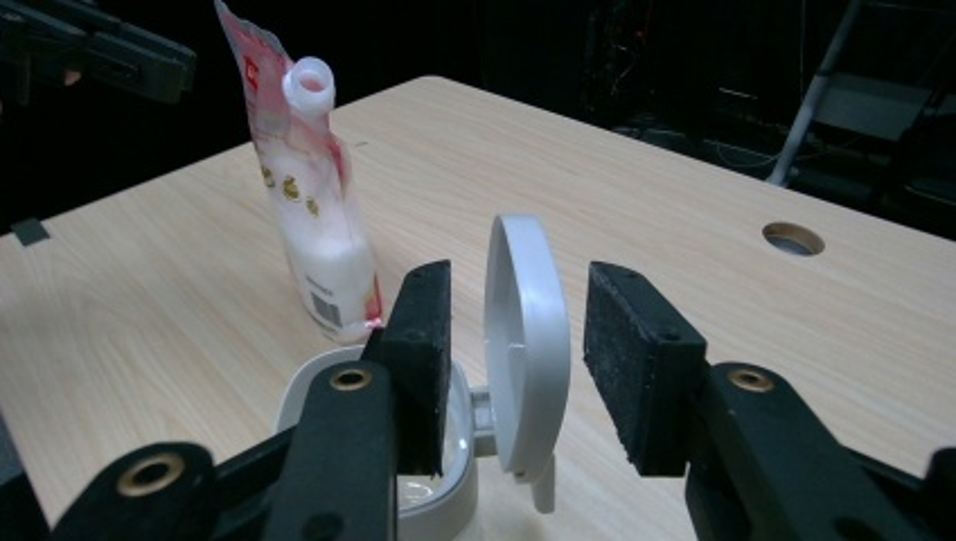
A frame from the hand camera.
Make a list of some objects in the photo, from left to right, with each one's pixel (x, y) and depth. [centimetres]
clear spout pouch: [305, 167], 25.8 cm
white plastic lid: [307, 86], 20.8 cm
metal pole: [817, 89], 135.4 cm

